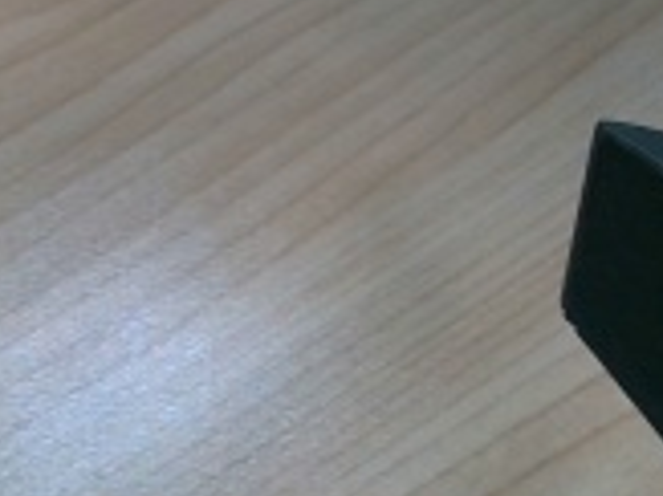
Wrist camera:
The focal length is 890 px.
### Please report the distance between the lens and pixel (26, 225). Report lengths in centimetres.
I'd estimate 13.8 cm.

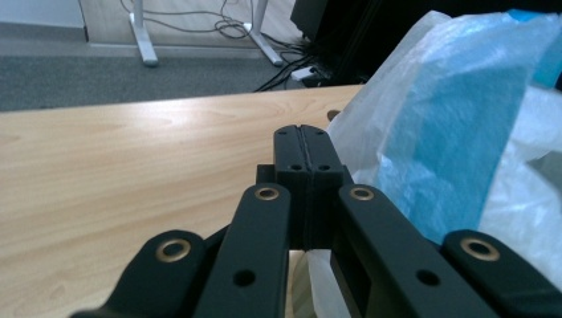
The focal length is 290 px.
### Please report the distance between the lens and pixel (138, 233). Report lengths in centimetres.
I'd estimate 24.9 cm.

